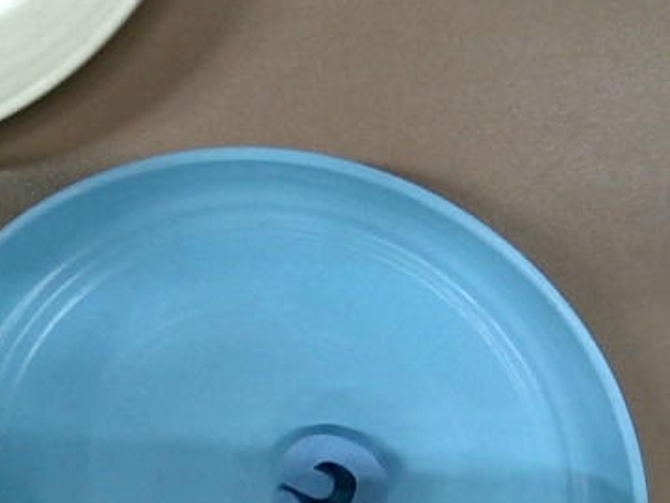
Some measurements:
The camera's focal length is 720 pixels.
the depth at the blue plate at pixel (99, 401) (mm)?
195 mm

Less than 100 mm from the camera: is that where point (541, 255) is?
No

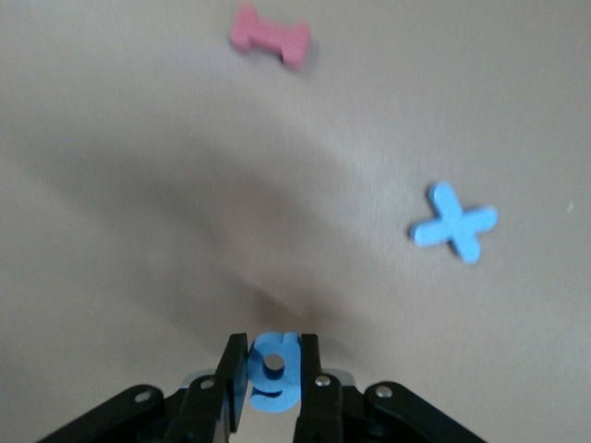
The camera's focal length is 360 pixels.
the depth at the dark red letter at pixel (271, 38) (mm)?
145 mm

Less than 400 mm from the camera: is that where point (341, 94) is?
Yes

